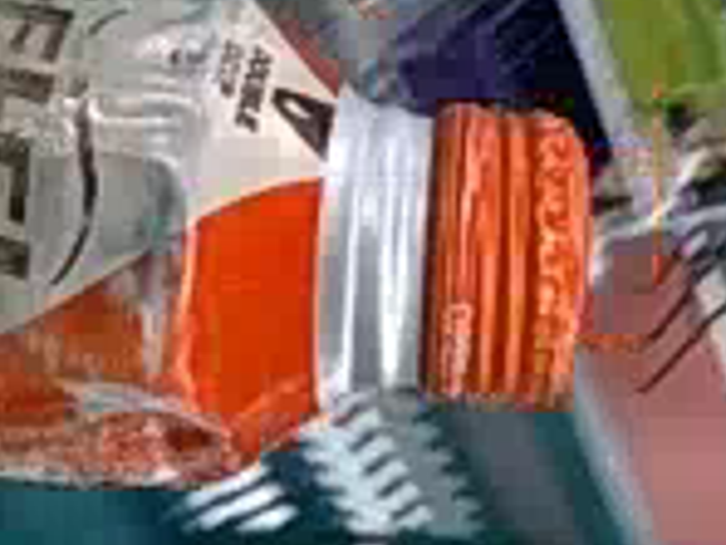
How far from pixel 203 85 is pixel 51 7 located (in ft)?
0.09

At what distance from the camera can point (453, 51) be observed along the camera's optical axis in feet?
5.57

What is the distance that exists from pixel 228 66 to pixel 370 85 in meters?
0.20

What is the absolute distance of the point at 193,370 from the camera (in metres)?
0.12

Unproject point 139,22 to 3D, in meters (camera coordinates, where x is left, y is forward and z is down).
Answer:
(0.028, 0.131, -0.031)

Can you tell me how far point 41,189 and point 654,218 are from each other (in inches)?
74.06

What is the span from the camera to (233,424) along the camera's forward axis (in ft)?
0.42

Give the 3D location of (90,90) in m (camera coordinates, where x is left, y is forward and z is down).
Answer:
(0.032, 0.126, -0.022)

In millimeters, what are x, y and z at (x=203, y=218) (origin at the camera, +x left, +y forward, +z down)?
(18, 121, -6)

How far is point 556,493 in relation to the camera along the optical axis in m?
0.39

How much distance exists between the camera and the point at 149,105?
12.3 cm

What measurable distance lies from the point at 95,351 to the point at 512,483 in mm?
296

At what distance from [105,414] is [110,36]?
0.05 metres

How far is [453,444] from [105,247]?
0.30 metres

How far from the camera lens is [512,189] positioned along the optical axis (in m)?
0.14

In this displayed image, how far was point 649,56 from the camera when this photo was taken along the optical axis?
1811 millimetres

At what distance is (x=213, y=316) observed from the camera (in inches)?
4.87

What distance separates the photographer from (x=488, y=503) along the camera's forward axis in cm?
41.2
